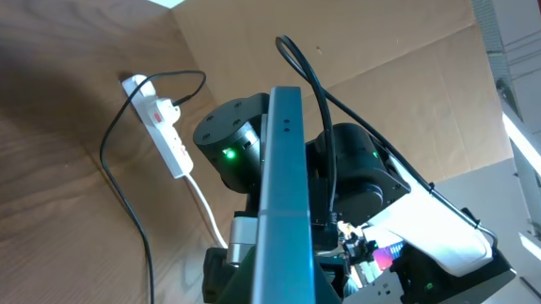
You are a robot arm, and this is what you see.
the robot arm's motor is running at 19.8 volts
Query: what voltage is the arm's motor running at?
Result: 19.8 volts
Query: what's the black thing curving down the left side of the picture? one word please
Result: cable
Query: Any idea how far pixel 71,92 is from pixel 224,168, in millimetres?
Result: Approx. 328 millimetres
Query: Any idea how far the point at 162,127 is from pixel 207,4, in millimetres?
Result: Approx. 514 millimetres
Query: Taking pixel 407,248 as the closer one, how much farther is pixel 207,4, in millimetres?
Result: Approx. 482 millimetres
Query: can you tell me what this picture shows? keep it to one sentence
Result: a tilted view of a robot arm with black and white parts and a grey metal bar in front, next to a white power strip on a brown wood-look surface, with cardboard behind it.
